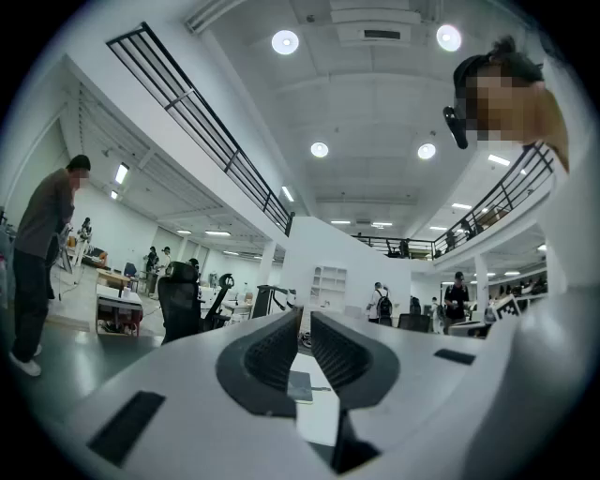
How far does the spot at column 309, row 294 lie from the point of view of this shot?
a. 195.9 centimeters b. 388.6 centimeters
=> b
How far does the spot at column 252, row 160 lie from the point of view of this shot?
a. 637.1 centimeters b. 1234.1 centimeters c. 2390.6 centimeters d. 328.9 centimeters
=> d
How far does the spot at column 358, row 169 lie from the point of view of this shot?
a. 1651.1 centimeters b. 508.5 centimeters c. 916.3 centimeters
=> b
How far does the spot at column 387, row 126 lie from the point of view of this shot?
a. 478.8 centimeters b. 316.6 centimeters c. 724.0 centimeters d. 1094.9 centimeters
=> b
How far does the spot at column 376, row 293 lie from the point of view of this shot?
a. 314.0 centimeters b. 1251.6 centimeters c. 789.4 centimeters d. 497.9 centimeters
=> a
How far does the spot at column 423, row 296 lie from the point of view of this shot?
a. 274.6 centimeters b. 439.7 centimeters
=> b
